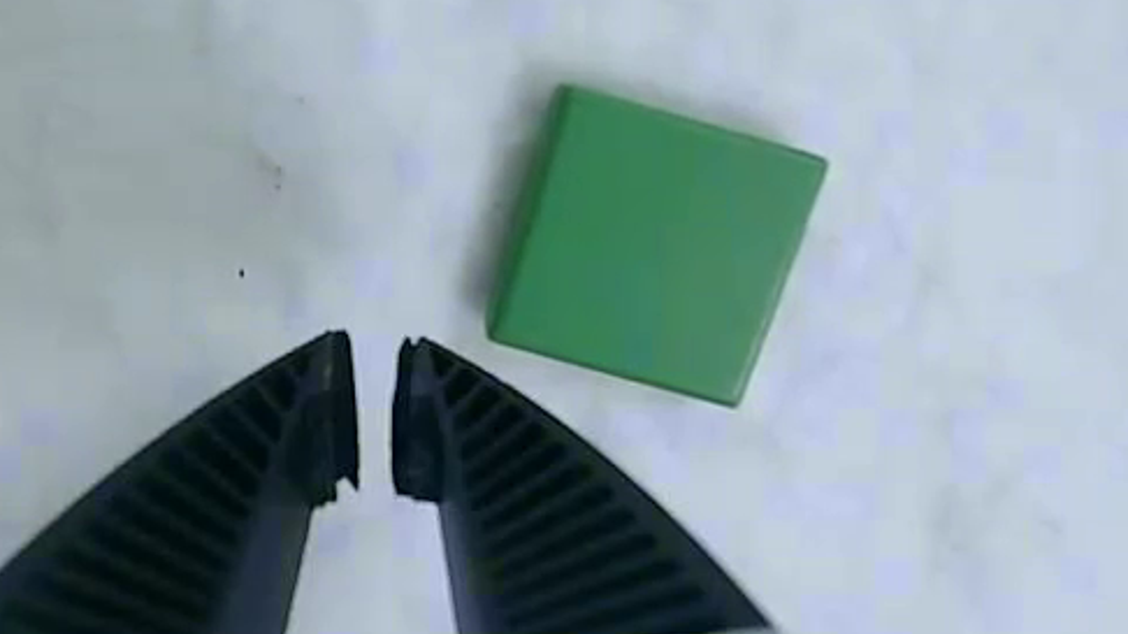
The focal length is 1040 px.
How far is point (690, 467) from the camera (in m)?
0.151
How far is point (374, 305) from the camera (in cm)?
14.8
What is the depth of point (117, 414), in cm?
15.1
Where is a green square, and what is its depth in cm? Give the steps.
Pixel: (660, 247)
Endpoints: (511, 206), (783, 284)
Apparent span = √((783 - 511)² + (284 - 206)²) = 283 px
Actual span ≈ 3.7 cm
Distance = focal length · actual span / apparent span = 1040 · 3.7 / 283 = 13.6 cm
